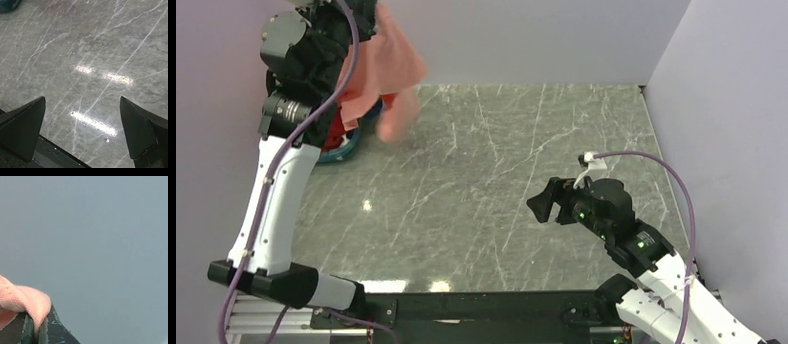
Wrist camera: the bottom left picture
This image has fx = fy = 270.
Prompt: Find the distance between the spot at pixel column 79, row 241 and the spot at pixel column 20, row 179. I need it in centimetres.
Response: Just about 18.8cm.

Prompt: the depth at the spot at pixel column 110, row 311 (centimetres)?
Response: About 77.4cm from the camera.

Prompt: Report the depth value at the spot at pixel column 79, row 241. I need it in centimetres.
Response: About 58.5cm.

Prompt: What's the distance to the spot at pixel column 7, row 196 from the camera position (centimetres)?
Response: It's roughly 46.8cm from the lens.

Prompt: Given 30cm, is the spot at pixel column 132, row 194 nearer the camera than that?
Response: no

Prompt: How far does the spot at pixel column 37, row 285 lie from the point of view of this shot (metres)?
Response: About 0.621m from the camera.

